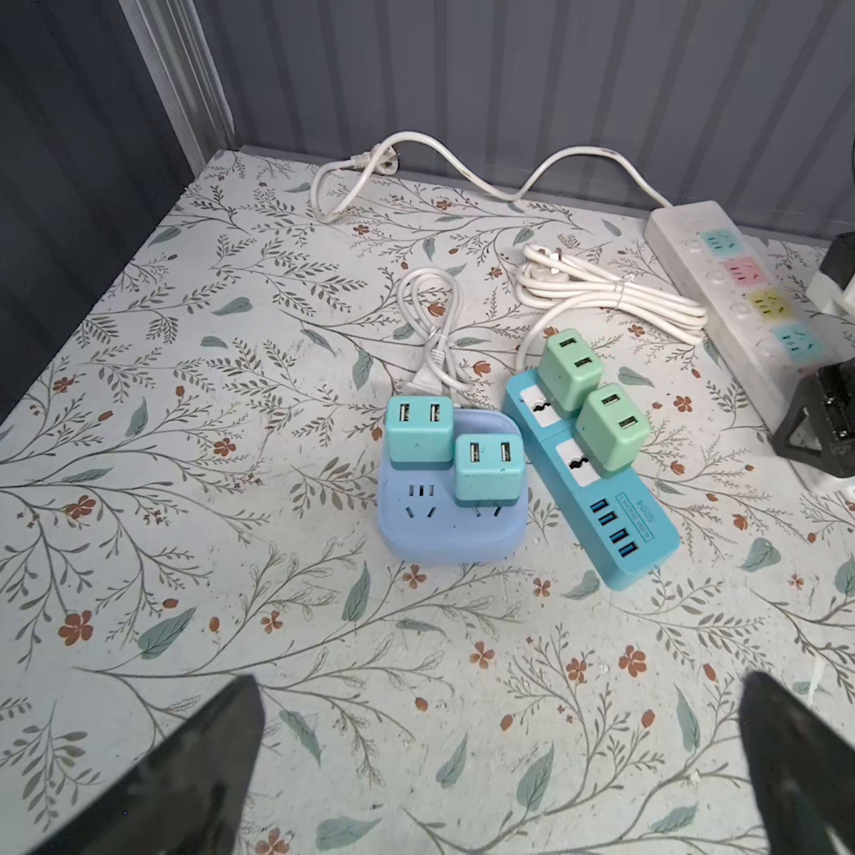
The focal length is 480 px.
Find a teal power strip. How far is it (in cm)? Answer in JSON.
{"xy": [615, 514], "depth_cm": 31.4}
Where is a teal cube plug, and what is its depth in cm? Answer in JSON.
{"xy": [610, 425], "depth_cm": 29.3}
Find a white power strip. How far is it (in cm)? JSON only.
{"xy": [762, 333], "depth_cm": 41.8}
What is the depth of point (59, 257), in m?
0.413
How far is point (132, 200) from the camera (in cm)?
48.0
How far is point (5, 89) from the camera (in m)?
0.354
